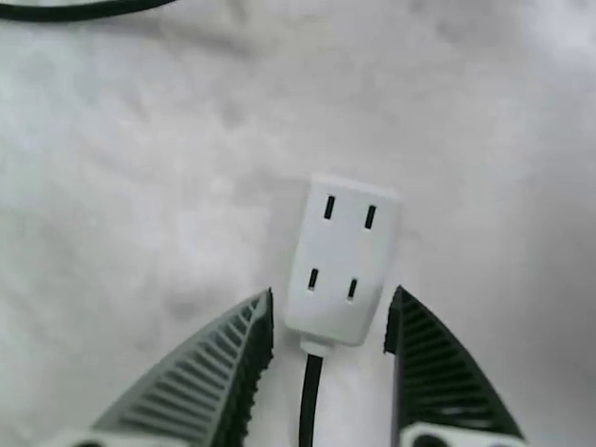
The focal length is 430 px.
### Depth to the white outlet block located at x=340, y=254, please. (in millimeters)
Around 125 millimeters.

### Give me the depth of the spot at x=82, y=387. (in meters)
Roughly 0.156 meters from the viewpoint.

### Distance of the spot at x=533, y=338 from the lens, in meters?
The spot at x=533, y=338 sits about 0.140 meters away.

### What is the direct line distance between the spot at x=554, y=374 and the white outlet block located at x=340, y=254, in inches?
About 3.3 inches.

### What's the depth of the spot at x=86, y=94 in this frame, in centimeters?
13.3 centimeters or so.

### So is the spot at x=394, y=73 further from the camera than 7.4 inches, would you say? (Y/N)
N

